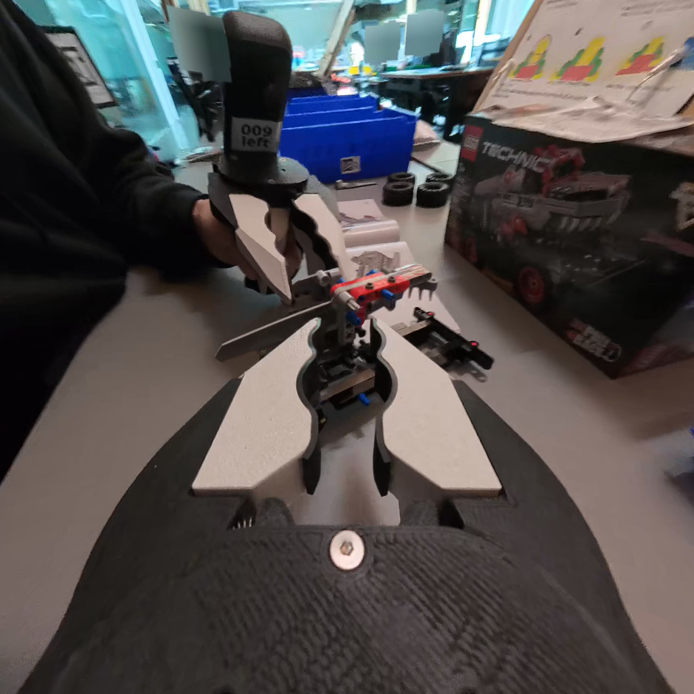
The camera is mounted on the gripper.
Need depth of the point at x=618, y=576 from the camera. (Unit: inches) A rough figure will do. 6
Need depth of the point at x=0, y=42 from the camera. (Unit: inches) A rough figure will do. 10
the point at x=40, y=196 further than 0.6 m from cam nope
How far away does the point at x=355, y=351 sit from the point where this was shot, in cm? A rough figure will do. 18
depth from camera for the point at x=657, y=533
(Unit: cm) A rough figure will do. 15
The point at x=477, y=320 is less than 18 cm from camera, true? nope
